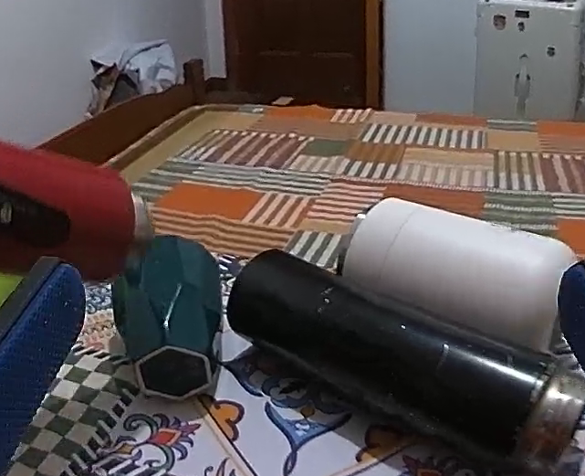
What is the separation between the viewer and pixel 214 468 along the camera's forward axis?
27.5 centimetres

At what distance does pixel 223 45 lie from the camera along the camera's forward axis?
9.717 feet

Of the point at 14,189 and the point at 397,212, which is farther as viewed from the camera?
the point at 397,212

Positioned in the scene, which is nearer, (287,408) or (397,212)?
(287,408)

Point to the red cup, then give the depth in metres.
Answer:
[63,189], 0.219 metres

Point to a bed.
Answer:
[428,171]

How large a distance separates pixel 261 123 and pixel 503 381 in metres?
1.208

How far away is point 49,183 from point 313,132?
113.8 centimetres

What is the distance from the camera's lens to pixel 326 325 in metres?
0.297

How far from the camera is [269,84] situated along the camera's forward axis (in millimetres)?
2986

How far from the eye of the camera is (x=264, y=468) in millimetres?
274

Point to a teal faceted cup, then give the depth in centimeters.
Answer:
[168, 322], 30.4 centimeters

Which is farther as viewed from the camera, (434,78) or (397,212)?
(434,78)

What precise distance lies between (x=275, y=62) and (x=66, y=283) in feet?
9.710

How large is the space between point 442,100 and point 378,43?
13.70 inches

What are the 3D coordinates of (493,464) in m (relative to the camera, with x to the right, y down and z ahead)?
(0.093, 0.114, 0.246)

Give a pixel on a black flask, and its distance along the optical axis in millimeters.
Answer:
(401, 354), 270 millimeters

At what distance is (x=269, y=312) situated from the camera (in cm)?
31.9

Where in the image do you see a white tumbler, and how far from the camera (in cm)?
(455, 262), 31.0 cm

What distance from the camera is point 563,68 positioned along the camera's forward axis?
161.4cm

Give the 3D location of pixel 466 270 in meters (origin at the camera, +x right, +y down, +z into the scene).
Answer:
(0.096, 0.021, 0.304)

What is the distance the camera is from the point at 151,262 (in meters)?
0.336
